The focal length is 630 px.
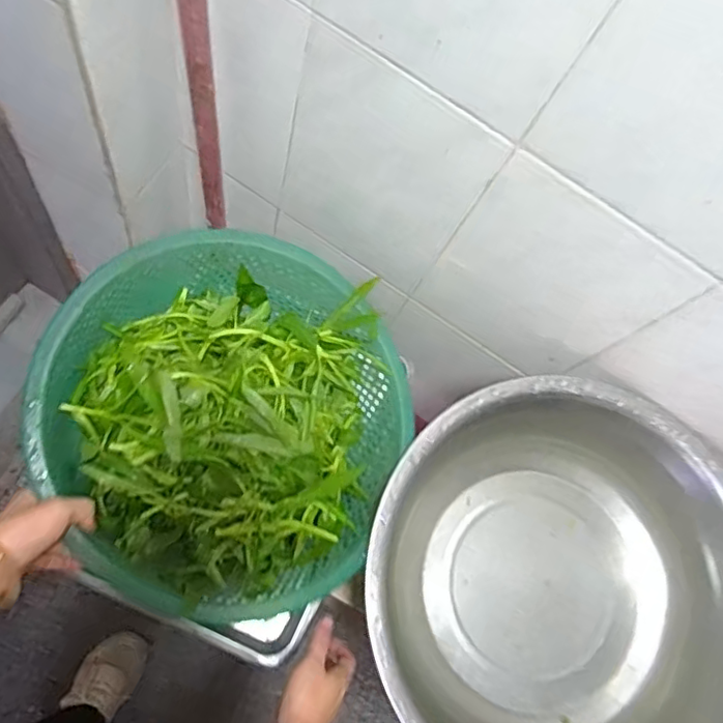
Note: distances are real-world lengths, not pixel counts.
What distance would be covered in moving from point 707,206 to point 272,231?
20.46 inches

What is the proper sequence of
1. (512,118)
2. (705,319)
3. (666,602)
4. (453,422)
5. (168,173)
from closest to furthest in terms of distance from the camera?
1. (512,118)
2. (705,319)
3. (453,422)
4. (666,602)
5. (168,173)

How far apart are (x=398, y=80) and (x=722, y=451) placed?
1.681 feet

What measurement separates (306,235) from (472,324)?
0.243m

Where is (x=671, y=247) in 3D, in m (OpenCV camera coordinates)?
(0.248, -0.090, 0.531)

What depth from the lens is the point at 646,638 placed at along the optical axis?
69.8 centimetres

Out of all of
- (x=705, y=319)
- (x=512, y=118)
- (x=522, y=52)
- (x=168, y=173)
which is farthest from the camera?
(x=168, y=173)

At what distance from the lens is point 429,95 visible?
540mm

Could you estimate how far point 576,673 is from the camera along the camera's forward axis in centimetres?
68.0

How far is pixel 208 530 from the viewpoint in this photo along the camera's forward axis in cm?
54.3

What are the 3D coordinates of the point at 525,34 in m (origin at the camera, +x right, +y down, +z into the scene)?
(0.109, -0.220, 0.450)

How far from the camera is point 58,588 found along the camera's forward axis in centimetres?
106.1

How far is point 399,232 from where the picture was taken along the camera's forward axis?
0.717 metres

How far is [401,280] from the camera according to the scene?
2.553ft

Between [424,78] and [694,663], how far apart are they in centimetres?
64.0

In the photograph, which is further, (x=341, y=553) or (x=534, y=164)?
(x=341, y=553)

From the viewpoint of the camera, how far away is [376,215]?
0.718 meters

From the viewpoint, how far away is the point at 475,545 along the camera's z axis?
704mm

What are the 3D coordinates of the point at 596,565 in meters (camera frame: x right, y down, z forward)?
(0.265, 0.235, 0.724)

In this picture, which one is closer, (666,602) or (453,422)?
(453,422)

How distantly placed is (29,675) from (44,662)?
29 mm

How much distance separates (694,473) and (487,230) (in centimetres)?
35.4
